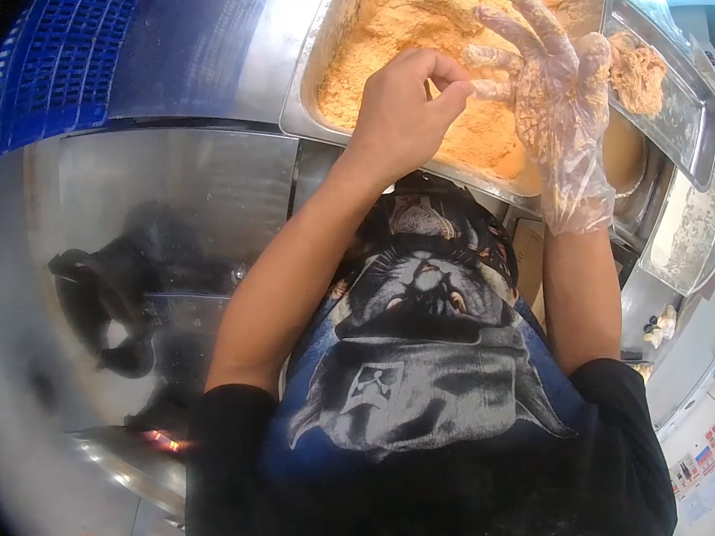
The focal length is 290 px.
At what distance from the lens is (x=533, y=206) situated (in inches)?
11.61

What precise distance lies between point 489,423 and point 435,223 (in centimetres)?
25.9

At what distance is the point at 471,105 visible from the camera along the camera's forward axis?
36.0 cm

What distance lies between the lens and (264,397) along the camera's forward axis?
23.3 cm

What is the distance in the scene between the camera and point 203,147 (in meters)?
1.27

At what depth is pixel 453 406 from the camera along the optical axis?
0.11m

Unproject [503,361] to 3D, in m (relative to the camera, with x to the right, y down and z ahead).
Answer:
(0.084, 0.055, 0.149)

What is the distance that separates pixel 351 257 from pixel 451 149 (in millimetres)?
210

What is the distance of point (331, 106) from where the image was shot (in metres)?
0.31

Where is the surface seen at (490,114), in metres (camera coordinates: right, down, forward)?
(0.193, -0.233, 0.362)

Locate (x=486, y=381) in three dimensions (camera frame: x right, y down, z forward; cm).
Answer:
(6.3, 5.6, 12.7)

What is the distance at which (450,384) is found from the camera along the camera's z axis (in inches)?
5.00

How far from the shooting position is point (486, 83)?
208mm

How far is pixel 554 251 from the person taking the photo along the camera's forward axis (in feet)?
0.80
